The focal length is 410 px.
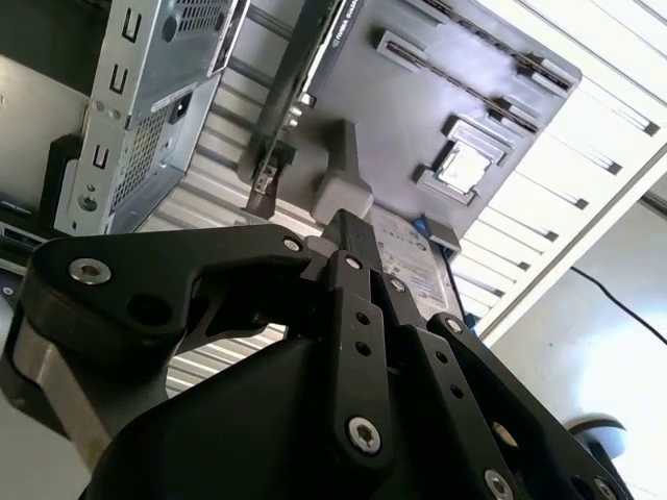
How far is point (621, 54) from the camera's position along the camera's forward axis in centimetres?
31.6

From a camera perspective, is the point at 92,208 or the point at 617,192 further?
the point at 617,192

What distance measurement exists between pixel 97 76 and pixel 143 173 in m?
0.129

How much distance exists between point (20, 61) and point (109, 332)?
0.607 feet

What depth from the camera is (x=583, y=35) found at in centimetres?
30.9

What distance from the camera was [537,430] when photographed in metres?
0.086

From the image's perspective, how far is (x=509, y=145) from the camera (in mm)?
344

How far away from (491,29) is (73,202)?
0.298m

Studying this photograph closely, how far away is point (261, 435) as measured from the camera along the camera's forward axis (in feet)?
0.205

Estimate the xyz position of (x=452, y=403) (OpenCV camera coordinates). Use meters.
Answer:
(0.023, 0.029, 0.077)

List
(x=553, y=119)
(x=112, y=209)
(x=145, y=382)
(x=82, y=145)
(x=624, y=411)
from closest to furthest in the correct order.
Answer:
(x=145, y=382) < (x=82, y=145) < (x=112, y=209) < (x=553, y=119) < (x=624, y=411)

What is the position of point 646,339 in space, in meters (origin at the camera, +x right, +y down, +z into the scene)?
(1.208, 0.346, 1.568)

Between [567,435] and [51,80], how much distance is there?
0.761ft

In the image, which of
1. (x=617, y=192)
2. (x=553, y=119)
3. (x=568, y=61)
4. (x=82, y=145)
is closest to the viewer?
(x=82, y=145)

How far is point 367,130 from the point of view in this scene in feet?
1.121

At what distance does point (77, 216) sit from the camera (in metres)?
0.203

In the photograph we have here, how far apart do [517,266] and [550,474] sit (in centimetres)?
37.4

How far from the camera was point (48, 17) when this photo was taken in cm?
24.5

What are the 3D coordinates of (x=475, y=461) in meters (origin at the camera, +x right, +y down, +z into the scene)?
(0.023, 0.034, 0.065)

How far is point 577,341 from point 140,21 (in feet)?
5.891

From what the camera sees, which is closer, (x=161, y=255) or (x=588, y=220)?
(x=161, y=255)

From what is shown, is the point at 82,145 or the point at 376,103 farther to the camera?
the point at 376,103

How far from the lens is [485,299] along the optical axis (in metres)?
0.443
